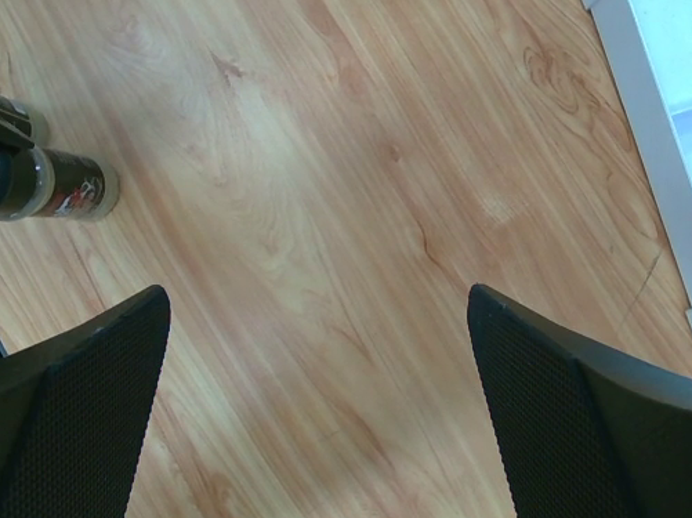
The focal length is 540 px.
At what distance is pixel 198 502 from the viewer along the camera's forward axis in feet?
1.029

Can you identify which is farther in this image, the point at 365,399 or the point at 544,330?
the point at 365,399

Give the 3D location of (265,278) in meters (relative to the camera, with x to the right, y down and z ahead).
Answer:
(-0.047, 0.011, 0.312)

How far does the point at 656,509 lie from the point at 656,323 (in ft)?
0.893

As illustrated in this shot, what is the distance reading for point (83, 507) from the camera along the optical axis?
0.097 metres

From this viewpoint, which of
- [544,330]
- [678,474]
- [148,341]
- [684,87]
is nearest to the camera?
[678,474]

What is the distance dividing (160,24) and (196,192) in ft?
0.347

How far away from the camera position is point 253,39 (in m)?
0.310

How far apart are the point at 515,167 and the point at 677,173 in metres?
0.079

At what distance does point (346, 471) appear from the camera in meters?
0.312

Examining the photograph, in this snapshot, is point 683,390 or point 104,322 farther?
point 104,322

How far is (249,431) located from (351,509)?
0.073m

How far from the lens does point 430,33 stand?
30.8cm

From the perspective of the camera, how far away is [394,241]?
0.310 meters

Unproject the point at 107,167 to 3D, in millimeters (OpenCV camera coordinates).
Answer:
(-141, -54, 307)

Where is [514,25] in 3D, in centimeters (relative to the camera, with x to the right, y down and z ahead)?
(9.8, -13.6, 30.7)

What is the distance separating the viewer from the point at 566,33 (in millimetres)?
307

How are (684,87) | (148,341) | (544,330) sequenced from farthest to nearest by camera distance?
(684,87) > (148,341) > (544,330)

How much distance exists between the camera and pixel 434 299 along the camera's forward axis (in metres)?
0.310

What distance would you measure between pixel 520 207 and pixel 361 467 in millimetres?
174

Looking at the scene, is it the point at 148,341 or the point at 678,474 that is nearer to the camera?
the point at 678,474

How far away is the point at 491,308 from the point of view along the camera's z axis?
0.135 metres

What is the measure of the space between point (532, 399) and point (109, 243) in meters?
0.274
